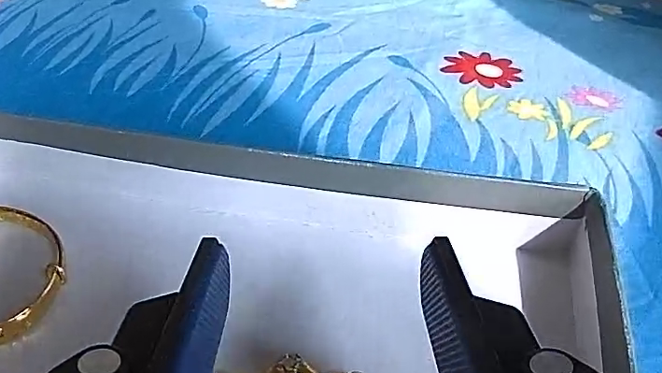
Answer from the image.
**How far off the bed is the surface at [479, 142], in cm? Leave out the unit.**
0.0

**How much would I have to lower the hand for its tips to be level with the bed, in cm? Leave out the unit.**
5.0

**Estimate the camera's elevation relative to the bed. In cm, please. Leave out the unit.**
16.0

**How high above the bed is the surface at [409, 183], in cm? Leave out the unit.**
2.8

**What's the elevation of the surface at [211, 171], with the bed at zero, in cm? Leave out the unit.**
2.2

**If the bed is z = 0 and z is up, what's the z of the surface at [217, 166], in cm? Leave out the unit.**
2.5

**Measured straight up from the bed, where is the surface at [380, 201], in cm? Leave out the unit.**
2.0

